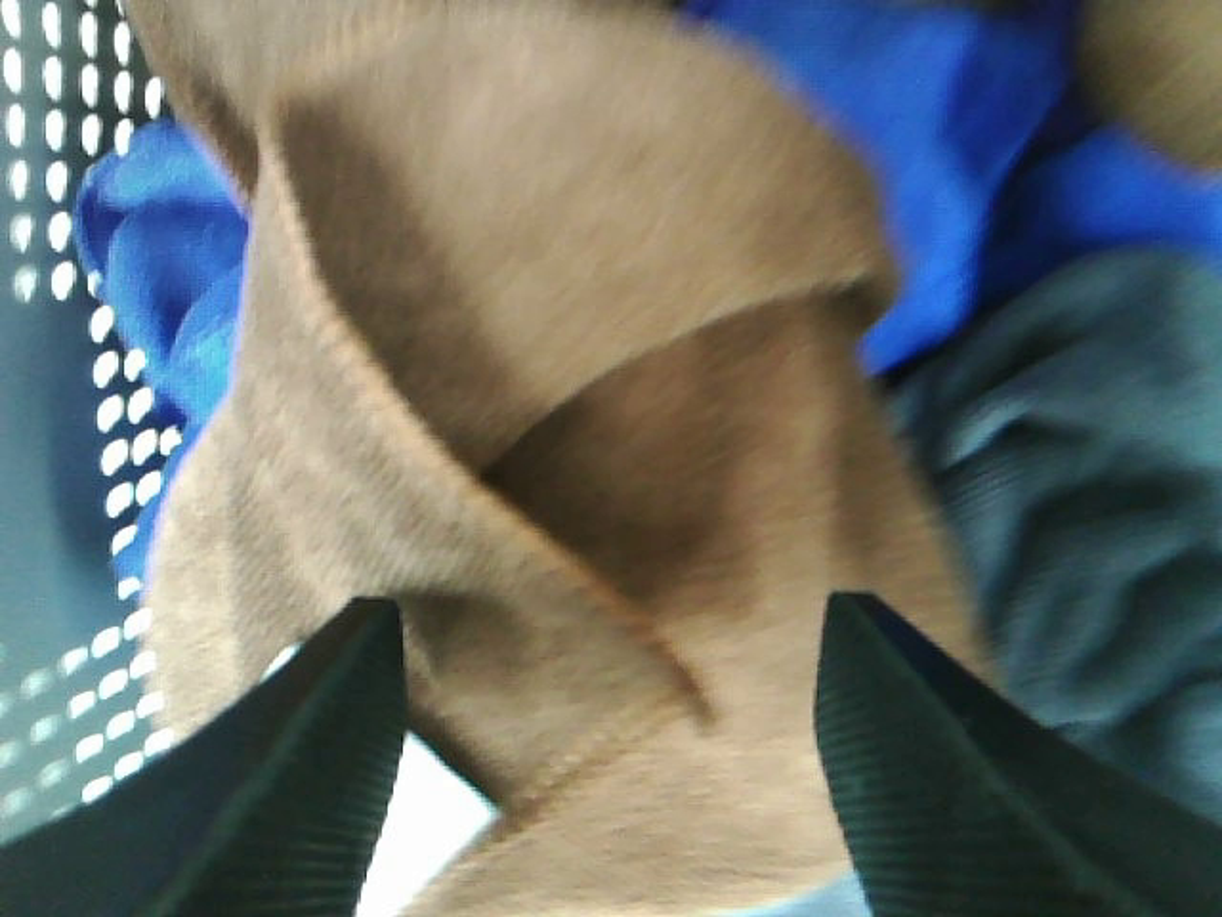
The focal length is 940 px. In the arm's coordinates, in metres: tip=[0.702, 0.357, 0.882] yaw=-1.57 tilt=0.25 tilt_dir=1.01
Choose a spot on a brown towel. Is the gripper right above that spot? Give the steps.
Brown towel: pixel (548, 402)
Going straight down, the gripper lands at: (607, 664)
Gap right in the image ≈ -0.011 m
Gap up in the image ≈ 0.031 m
Image right, in the arm's axes = (cos(yaw), sin(yaw)) = (cos(-1.57), sin(-1.57)) = (0.001, -1.000)
Image up, in the arm's axes = (-sin(yaw), cos(yaw)) = (1.000, 0.001)
Move = gap right × image right + gap up × image up = -0.011 × (0.001, -1.000) + 0.031 × (1.000, 0.001) = (0.031, 0.011) m
Target = tip + move = (0.702, 0.357) + (0.031, 0.011) = (0.733, 0.368) m
Distance to move = √(0.031² + 0.011²) = 0.033 m
Lined up (within 0.02 m)? 0.033 ≥ 0.02, so no
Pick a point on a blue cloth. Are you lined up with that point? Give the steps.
Blue cloth: pixel (159, 218)
Going straight down, the gripper lands at: (607, 664)
Gap right in the image ≈ -0.111 m
Gap up in the image ≈ 0.051 m
Image right, in the arm's axes = (cos(yaw), sin(yaw)) = (cos(-1.57), sin(-1.57)) = (0.001, -1.000)
Image up, in the arm's axes = (-sin(yaw), cos(yaw)) = (1.000, 0.001)
Move = gap right × image right + gap up × image up = -0.111 × (0.001, -1.000) + 0.051 × (1.000, 0.001) = (0.051, 0.111) m
Target = tip + move = (0.702, 0.357) + (0.051, 0.111) = (0.753, 0.468) m
Distance to move = √(0.051² + 0.111²) = 0.122 m
Lined up (within 0.02 m)? 0.122 ≥ 0.02, so no
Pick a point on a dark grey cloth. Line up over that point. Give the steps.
Dark grey cloth: pixel (1062, 428)
Going straight down, the gripper lands at: (607, 664)
Gap right in the image ≈ 0.070 m
Gap up in the image ≈ 0.018 m
Image right, in the arm's axes = (cos(yaw), sin(yaw)) = (cos(-1.57), sin(-1.57)) = (0.001, -1.000)
Image up, in the arm's axes = (-sin(yaw), cos(yaw)) = (1.000, 0.001)
Move = gap right × image right + gap up × image up = 0.070 × (0.001, -1.000) + 0.018 × (1.000, 0.001) = (0.018, -0.070) m
Target = tip + move = (0.702, 0.357) + (0.018, -0.070) = (0.720, 0.287) m
Distance to move = √(0.018² + (-0.070)²) = 0.072 m
Lined up before moving (within 0.02 m)? 0.072 ≥ 0.02, so no
